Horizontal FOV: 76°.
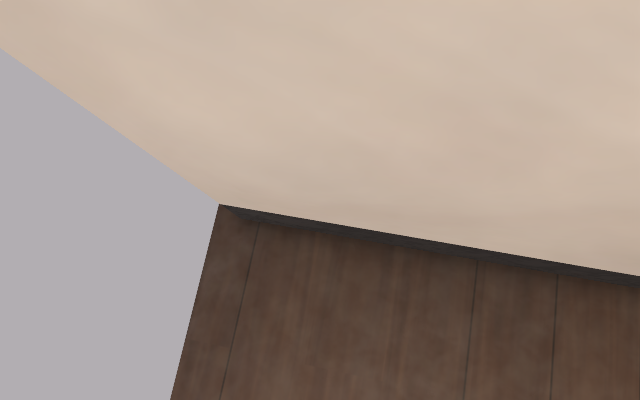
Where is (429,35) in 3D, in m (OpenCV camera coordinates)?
(0.046, -0.069, 0.171)

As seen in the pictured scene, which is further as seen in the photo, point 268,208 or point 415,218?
point 268,208

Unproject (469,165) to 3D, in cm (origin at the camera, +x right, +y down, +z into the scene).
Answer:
(11.2, -2.6, 30.4)

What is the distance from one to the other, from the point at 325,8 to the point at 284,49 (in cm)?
4.0

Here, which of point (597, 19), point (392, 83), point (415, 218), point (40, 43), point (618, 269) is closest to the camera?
point (597, 19)

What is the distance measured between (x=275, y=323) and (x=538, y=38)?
684 millimetres

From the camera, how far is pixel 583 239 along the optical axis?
45.5 cm

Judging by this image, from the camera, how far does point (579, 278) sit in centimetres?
73.0

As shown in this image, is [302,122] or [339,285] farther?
[339,285]

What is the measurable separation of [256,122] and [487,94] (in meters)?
0.162

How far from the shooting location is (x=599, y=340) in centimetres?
70.3

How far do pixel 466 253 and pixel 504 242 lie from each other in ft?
0.503

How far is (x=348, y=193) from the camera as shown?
0.453m

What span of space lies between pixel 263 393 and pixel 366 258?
30.4 cm

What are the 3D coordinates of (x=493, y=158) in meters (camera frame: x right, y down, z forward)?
(0.121, -0.029, 0.283)

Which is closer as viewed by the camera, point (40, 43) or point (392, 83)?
point (392, 83)

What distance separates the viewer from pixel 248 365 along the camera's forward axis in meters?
0.741

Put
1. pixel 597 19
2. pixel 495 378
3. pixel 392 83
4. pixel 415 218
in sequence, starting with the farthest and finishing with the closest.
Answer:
pixel 495 378
pixel 415 218
pixel 392 83
pixel 597 19

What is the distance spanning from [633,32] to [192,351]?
78.0cm

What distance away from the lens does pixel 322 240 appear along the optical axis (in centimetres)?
78.4

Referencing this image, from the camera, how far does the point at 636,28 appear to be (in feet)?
0.479

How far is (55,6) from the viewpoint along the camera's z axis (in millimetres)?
202

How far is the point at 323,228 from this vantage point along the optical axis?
73.0 cm
